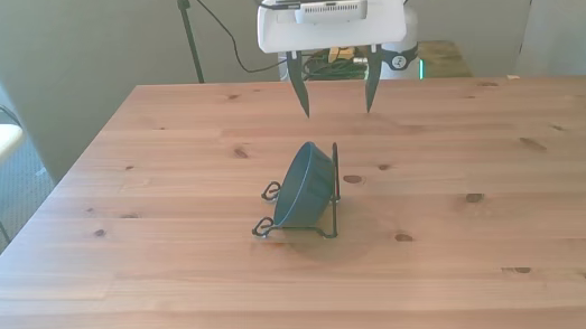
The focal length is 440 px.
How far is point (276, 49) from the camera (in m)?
0.585
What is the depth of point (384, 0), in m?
0.567
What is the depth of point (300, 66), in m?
0.600
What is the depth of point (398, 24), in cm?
57.8
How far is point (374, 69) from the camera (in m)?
0.605
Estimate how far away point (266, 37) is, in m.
0.578
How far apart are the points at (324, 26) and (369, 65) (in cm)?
8.3
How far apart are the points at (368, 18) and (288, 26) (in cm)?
10.5
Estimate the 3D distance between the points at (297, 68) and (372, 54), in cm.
10.4
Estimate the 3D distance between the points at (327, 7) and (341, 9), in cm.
1.8
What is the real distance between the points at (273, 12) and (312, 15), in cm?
4.9
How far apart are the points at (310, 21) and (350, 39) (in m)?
0.057
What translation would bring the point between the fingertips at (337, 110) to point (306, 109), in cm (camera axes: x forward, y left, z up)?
-1.4, 4.5, 0.1
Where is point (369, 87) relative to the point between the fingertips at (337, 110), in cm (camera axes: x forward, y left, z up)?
-2.1, -4.4, 3.1
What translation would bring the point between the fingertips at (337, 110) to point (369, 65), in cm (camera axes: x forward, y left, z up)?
-3.2, -4.3, 6.1
